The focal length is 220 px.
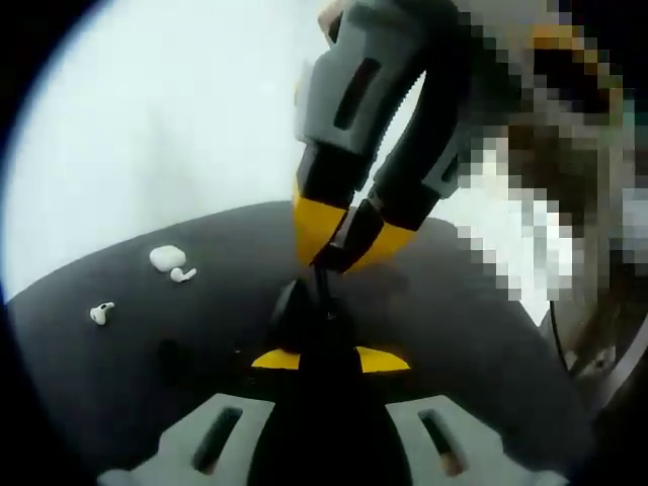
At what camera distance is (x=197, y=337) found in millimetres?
119

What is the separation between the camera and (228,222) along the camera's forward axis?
446 mm

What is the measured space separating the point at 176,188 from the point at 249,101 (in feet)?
1.239

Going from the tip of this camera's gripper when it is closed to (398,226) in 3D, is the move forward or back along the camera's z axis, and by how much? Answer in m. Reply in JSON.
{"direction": "back", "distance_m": 0.032}

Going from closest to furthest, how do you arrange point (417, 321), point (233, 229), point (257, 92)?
point (417, 321) < point (233, 229) < point (257, 92)

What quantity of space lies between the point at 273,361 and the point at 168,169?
54.0 cm

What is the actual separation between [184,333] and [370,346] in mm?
131

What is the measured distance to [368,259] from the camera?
0.104 metres

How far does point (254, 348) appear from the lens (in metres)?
0.120

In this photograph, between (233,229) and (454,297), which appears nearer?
(454,297)

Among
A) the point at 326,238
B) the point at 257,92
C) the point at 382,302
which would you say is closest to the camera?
the point at 326,238

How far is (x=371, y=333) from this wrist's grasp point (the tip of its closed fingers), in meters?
0.037

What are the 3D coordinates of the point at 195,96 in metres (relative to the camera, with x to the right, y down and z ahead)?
(-0.357, -0.401, 0.374)

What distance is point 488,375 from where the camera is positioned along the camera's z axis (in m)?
0.091

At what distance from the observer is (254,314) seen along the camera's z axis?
154 mm

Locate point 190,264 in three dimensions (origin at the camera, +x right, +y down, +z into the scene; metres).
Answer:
(-0.175, 0.021, 0.227)

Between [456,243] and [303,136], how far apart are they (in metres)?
0.417

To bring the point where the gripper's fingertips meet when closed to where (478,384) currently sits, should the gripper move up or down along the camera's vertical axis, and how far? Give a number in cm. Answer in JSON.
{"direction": "down", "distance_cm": 3.2}

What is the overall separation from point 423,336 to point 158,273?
0.281 metres

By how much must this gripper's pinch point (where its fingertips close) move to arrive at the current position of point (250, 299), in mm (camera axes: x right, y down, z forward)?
(-67, -6, 50)

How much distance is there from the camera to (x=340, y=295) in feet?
0.625

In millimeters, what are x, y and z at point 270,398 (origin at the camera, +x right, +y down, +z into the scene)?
(-21, 54, 61)

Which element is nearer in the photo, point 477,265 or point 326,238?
point 326,238

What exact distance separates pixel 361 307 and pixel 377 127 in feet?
0.474

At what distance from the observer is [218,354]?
0.356 feet

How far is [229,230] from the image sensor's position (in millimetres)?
386

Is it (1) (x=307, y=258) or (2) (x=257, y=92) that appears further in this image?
(2) (x=257, y=92)
